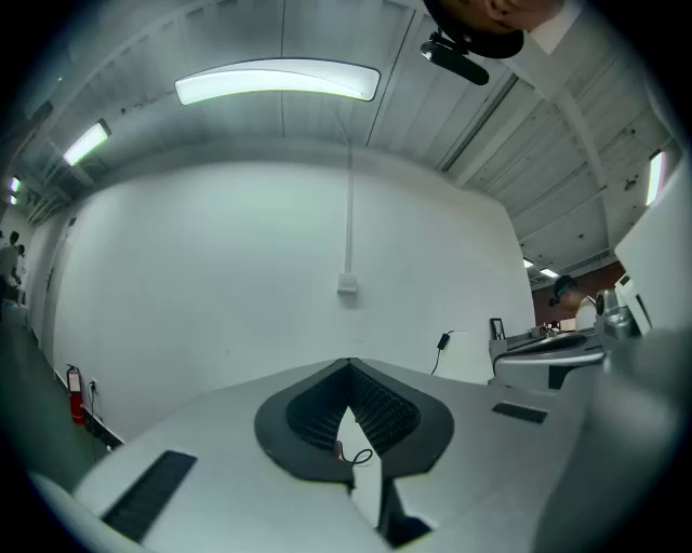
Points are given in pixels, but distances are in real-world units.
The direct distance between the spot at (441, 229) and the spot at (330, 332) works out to 99.8 cm.
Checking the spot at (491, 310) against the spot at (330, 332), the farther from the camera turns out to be the spot at (491, 310).
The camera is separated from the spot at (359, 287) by 79.3 cm.
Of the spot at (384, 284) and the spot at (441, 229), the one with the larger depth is the spot at (441, 229).
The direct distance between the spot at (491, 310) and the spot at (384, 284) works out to 86.5 cm.
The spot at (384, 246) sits 89.0 cm from the camera.
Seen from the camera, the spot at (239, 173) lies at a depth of 86.7 cm.
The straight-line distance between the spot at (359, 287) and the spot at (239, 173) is 108.6 cm.
